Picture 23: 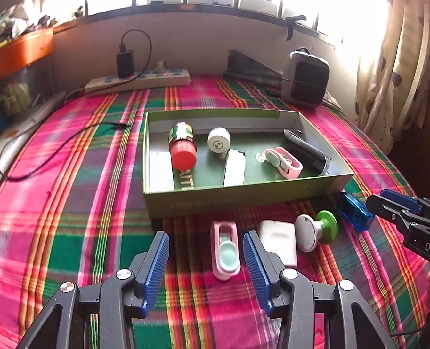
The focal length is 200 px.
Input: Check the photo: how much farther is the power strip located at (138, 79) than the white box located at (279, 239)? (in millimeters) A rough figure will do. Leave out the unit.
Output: 245
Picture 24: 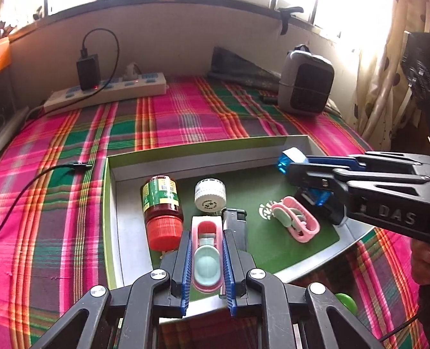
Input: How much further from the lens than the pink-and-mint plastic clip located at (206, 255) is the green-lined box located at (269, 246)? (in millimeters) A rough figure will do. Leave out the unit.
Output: 58
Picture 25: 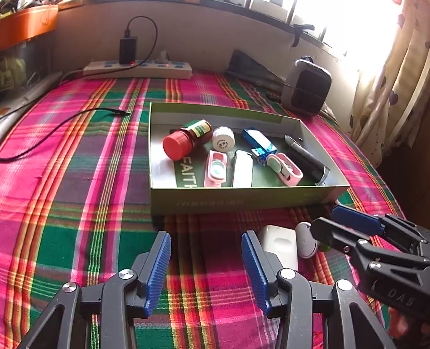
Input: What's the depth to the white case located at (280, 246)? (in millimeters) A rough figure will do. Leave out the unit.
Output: 148
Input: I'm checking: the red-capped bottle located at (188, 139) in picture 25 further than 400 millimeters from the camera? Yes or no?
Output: no
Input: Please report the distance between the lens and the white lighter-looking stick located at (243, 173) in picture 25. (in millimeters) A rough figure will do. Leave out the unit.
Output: 209
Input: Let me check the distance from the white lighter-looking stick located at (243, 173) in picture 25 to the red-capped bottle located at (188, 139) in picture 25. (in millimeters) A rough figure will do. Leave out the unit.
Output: 68
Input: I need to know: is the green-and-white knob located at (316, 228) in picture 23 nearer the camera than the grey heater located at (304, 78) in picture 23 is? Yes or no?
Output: yes
